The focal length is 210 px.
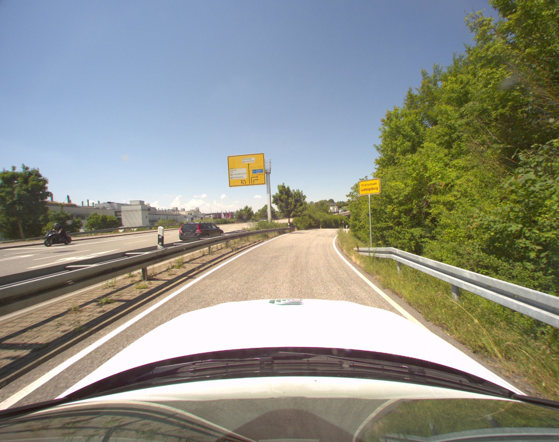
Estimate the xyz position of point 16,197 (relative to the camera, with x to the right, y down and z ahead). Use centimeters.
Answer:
(-2690, -221, 2105)

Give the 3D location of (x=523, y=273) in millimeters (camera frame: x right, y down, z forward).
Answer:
(3729, 830, 3248)

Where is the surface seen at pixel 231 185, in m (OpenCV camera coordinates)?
(-5.96, -3.85, 23.80)

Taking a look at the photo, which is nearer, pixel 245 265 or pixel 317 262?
pixel 245 265

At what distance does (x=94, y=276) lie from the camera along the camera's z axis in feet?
11.2

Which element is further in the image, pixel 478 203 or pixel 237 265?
pixel 237 265

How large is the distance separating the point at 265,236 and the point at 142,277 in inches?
489

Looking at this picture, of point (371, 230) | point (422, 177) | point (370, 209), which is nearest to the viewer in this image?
point (422, 177)

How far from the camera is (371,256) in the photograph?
6.93m

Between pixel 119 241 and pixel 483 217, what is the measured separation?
2260cm

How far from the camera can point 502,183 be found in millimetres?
3587

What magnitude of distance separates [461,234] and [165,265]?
8.56 meters

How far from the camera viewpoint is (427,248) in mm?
6407

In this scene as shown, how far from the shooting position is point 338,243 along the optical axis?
42.5 ft

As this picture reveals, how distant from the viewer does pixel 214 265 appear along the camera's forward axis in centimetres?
703

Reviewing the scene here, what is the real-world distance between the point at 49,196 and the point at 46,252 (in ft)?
60.7

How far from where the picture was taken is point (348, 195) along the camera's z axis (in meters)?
17.0

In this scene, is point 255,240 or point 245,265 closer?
point 245,265

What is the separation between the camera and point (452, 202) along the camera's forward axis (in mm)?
6431

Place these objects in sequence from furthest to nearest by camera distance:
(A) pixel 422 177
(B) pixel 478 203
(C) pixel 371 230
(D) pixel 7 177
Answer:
(D) pixel 7 177
(C) pixel 371 230
(A) pixel 422 177
(B) pixel 478 203

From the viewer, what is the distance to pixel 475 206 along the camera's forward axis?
16.3ft

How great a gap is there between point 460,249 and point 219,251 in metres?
8.74

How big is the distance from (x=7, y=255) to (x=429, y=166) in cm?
2046
